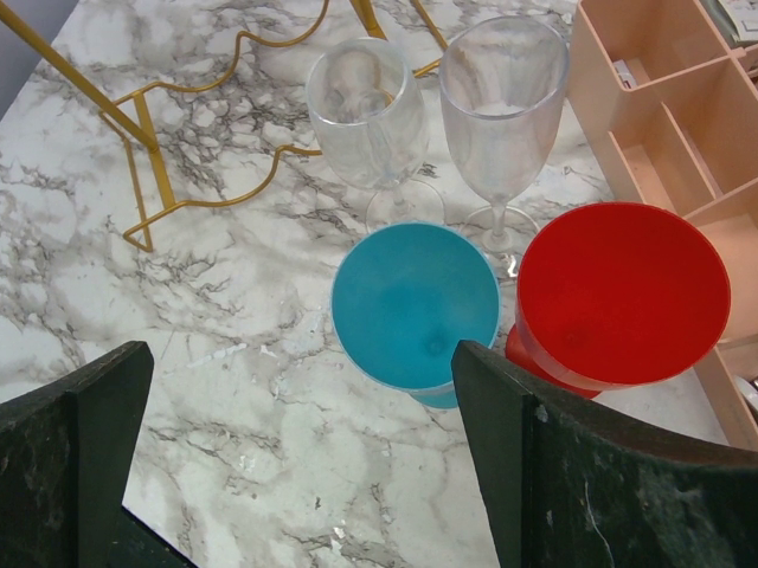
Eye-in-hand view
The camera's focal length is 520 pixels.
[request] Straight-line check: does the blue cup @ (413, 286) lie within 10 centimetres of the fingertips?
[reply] no
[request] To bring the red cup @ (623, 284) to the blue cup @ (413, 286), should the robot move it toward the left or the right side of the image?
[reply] left
